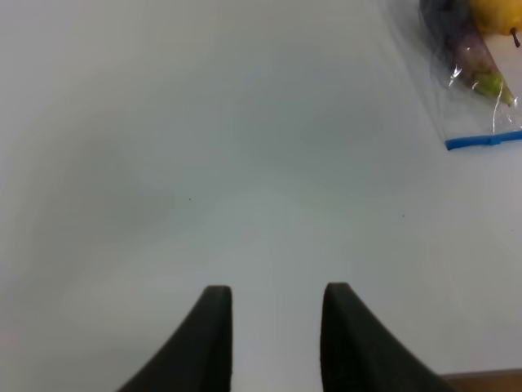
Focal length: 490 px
Q: Relative to where the hand is now, is the blue strip at [493, 139] left or right? Tell me briefly.
A: For the blue strip at [493, 139], it's right.
Q: How far in front of the end effector tip, along its axis, is the blue strip at [493, 139]? Tell me briefly.
A: Looks like 31.4 centimetres.
